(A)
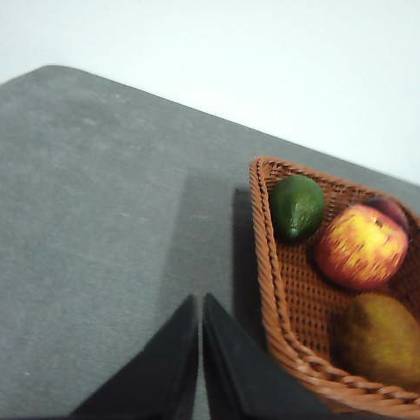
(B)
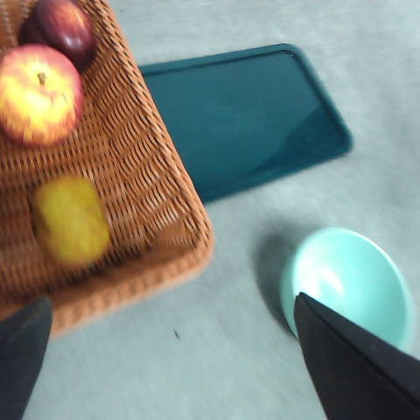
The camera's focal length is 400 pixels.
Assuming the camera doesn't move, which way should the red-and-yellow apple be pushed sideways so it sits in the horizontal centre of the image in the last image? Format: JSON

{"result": "right"}

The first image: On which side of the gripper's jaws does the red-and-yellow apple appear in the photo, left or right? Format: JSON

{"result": "right"}

